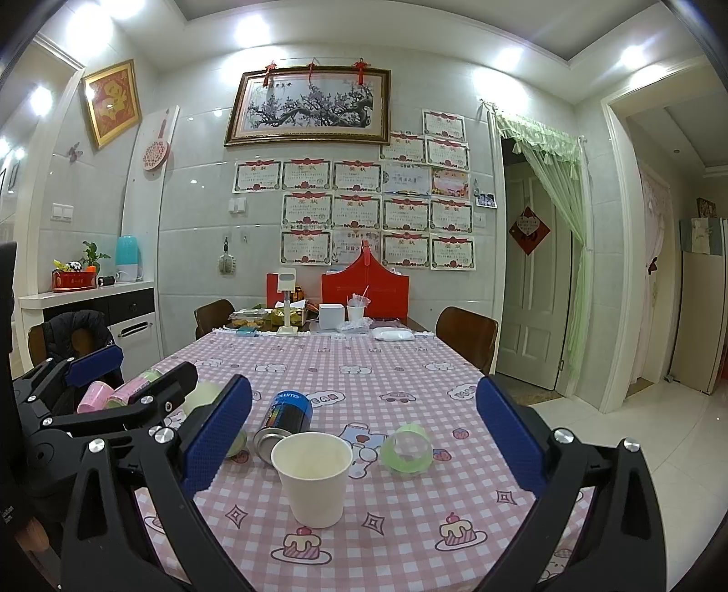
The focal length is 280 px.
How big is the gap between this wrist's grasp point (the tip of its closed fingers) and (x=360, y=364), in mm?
591

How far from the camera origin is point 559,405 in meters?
1.645

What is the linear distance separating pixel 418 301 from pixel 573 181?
1.526 m

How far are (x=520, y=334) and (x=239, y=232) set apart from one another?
2323mm

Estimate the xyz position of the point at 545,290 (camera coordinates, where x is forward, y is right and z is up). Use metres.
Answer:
(1.976, 1.514, 0.054)

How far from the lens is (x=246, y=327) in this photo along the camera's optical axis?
0.958 m

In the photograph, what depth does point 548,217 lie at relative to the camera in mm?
1877

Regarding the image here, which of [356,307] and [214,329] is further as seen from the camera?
[356,307]

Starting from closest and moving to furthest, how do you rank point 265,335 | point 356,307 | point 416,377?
1. point 416,377
2. point 265,335
3. point 356,307

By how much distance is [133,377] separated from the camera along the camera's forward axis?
110.9 centimetres

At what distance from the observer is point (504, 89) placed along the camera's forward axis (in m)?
1.430

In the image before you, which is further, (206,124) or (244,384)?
(206,124)

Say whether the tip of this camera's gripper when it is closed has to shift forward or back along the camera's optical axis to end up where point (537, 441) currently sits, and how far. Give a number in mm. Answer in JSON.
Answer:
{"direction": "back", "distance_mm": 63}

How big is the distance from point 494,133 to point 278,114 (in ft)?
4.428

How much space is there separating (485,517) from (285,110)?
1.835 metres

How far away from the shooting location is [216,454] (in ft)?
0.246

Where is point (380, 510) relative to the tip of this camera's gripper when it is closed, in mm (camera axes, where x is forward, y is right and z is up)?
(108, 17, -191)

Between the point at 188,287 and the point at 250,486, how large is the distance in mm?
1491

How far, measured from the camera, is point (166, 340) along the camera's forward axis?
143.9cm

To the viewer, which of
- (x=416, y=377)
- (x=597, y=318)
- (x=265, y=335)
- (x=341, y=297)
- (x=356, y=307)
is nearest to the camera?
(x=416, y=377)

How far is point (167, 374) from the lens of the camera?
0.121 metres

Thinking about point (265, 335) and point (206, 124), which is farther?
point (206, 124)

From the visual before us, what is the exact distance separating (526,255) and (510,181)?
27.91 inches

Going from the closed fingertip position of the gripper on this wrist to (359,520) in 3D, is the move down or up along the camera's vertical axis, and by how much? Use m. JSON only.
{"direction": "down", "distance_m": 0.193}

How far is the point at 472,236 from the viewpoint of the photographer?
152.6 cm

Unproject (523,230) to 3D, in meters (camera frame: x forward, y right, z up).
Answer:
(2.126, 1.399, 0.586)

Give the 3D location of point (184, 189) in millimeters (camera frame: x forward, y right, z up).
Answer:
(1349, -1073, 648)
